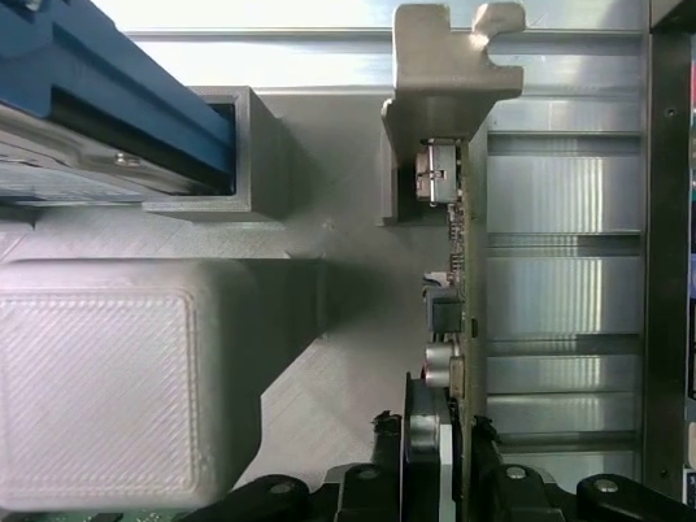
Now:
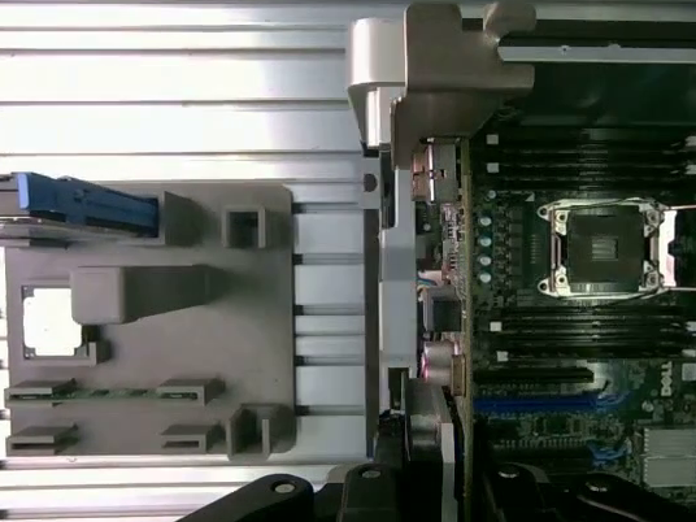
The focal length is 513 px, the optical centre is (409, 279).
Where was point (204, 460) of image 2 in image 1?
out of view
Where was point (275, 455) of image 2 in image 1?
out of view
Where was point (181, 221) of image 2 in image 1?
[272, 167]
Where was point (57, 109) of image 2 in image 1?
out of view
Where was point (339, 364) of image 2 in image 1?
[569, 450]
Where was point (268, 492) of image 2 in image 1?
on the gripper
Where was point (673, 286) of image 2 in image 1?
out of view
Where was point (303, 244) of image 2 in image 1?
[504, 219]
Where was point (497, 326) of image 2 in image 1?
out of view
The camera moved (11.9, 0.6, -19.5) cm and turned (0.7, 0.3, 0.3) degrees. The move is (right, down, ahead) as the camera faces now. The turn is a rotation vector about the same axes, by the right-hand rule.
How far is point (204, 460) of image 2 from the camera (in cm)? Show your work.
In image 1: out of view, so can't triangulate
Depth by eye ≈ 40.1 cm
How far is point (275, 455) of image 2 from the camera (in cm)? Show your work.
In image 1: out of view, so can't triangulate
Depth by eye ≈ 40.3 cm
